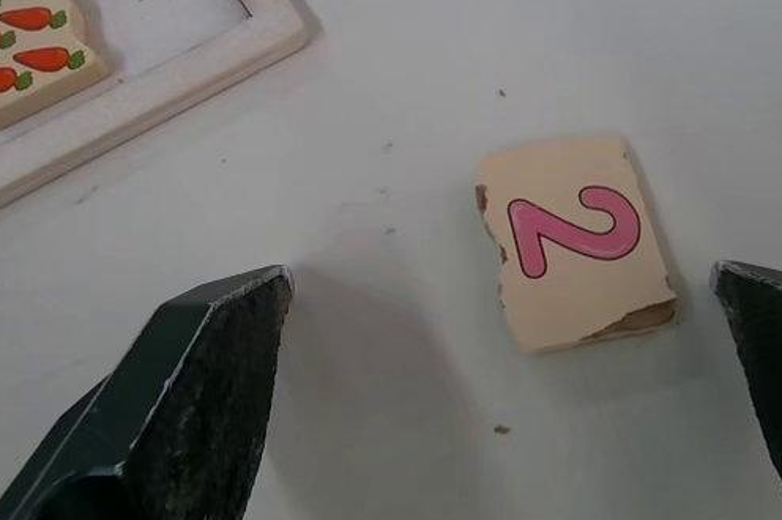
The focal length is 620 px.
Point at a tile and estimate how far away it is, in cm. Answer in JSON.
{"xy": [560, 202], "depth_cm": 10.4}
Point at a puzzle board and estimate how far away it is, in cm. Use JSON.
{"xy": [185, 8], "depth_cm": 12.5}
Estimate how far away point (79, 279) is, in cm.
10.6
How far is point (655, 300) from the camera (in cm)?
9.8
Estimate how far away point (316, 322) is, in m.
0.102
